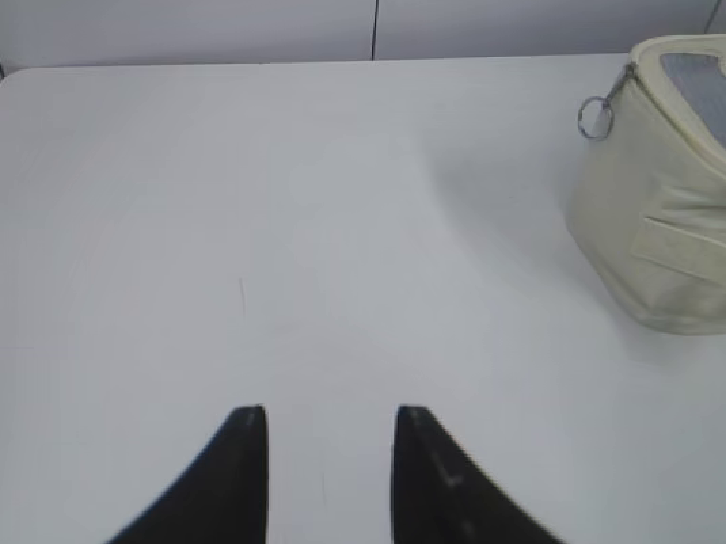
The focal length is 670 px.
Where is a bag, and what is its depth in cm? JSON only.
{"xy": [673, 200], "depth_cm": 38.9}
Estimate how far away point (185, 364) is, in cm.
41.4
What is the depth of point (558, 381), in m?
0.41
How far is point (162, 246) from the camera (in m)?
0.48
